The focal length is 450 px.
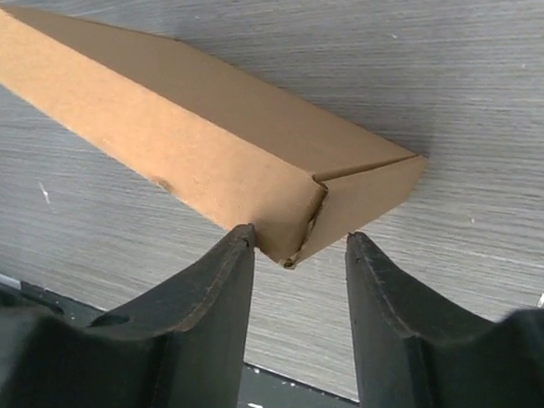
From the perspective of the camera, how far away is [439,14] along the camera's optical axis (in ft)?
0.756

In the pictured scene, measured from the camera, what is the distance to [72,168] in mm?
420

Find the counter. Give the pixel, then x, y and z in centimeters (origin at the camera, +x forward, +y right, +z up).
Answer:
(491,46), at (22.0, 11.3, 8.1)

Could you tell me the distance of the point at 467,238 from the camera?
243 mm

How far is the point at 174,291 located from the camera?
9.3cm

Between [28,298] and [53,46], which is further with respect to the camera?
[28,298]

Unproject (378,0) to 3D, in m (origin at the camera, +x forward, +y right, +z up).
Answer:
(0.247, 0.060, 0.115)

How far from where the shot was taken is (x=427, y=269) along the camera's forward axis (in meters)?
0.258

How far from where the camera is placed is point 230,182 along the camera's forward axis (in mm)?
155

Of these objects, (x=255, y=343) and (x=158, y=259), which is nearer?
(x=255, y=343)

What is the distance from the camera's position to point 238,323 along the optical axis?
0.119 m

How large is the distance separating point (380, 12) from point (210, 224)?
18.9 cm

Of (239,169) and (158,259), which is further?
(158,259)

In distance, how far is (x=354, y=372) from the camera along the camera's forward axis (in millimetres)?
297

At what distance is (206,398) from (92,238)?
369mm

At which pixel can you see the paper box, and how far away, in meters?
[168, 127], 0.169 meters

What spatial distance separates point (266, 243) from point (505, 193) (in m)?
0.148

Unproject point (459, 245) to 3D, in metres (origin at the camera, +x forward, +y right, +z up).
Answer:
(0.246, 0.105, -0.023)

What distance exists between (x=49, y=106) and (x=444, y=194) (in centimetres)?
20.1
